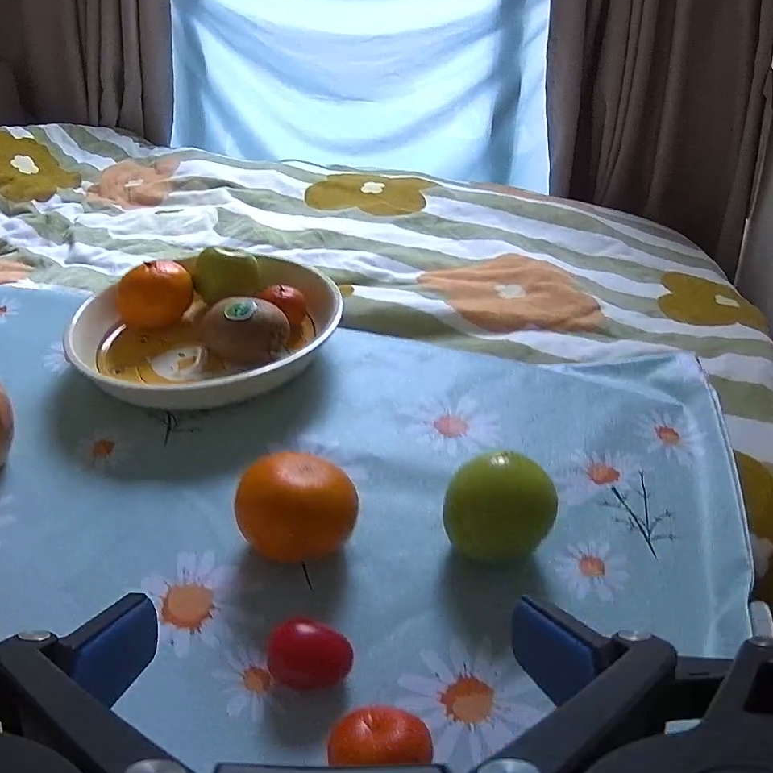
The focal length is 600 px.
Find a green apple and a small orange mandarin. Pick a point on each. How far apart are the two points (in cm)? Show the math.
Green apple: pixel (227, 272), depth ≈ 43.7 cm
Small orange mandarin: pixel (380, 737), depth ≈ 19.4 cm
Offset in the image plane ≈ 25.7 cm
Depth offset = 43.7 - 19.4 = 24.3 cm
Distance = √(offset in the image plane² + depth offset²) = √(25.7² + 24.3²) = 35.4 cm
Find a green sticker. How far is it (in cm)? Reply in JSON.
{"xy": [241, 311], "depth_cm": 38.9}
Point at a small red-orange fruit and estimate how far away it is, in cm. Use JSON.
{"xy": [286, 300], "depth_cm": 42.2}
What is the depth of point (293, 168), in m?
1.28
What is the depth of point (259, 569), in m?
0.29
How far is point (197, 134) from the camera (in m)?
1.66
